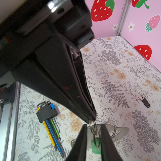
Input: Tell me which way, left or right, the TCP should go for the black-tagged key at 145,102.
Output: Pretty sure it's right.
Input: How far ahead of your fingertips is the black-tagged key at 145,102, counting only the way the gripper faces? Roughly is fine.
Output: Something like 10 in.
